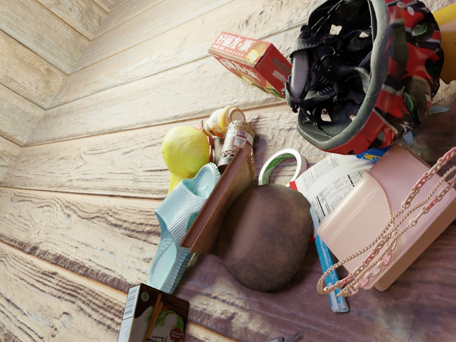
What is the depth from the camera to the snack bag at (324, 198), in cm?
63.4
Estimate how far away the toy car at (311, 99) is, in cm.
77.8
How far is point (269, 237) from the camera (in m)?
0.608
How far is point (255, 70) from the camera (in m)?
0.881
